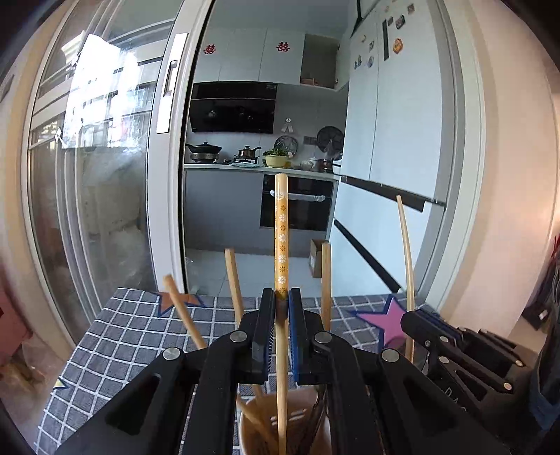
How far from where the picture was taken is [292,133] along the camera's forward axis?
2098 mm

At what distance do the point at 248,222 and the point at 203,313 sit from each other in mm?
1519

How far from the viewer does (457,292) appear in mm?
396

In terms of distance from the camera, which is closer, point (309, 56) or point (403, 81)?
point (403, 81)

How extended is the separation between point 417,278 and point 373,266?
0.25 meters

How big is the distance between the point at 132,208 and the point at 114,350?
0.34 meters

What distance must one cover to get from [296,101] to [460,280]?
2.23 metres

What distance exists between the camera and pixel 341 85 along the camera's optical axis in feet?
4.98

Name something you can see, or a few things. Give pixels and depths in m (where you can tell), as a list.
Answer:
- orange star (185,298)
- beige slotted utensil holder (301,420)
- chopstick (281,231): 0.138 m

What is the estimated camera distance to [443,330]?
11.4 cm

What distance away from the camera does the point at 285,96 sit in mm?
1909

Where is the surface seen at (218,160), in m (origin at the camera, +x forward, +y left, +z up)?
(2.053, 0.661, 0.814)

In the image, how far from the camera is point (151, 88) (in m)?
0.28

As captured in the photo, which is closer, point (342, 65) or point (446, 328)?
point (446, 328)

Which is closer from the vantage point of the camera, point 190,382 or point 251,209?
point 190,382

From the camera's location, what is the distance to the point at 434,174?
1.499 feet

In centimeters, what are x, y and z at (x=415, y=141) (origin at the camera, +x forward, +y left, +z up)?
(52.8, -41.5, 30.4)

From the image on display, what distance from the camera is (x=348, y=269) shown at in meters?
1.06
